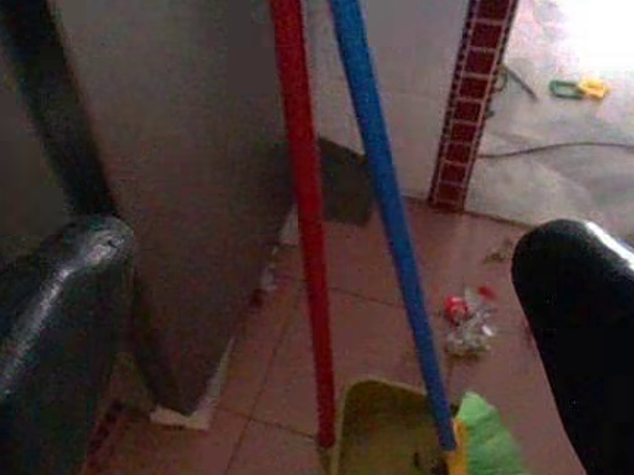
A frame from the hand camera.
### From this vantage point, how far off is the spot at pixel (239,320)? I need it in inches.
Roughly 40.0 in from the viewpoint.

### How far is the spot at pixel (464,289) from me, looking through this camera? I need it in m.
Around 1.152 m.

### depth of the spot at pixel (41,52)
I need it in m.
Estimated at 0.445 m.

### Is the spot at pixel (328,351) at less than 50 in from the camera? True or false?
true

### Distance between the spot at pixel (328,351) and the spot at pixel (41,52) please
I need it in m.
~0.418 m

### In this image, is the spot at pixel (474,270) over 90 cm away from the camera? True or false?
true

